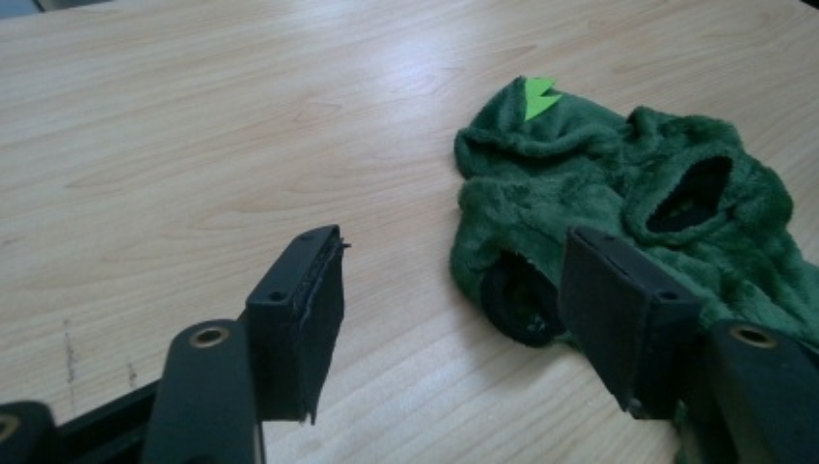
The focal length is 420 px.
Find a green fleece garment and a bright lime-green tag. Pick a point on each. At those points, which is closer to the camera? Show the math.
Green fleece garment: pixel (649, 176), depth ≈ 22.0 cm
Bright lime-green tag: pixel (537, 101), depth ≈ 25.8 cm
Compare the depths: 22.0 < 25.8
Answer: green fleece garment
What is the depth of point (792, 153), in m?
0.28
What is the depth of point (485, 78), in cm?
30.4
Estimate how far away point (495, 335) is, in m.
0.19
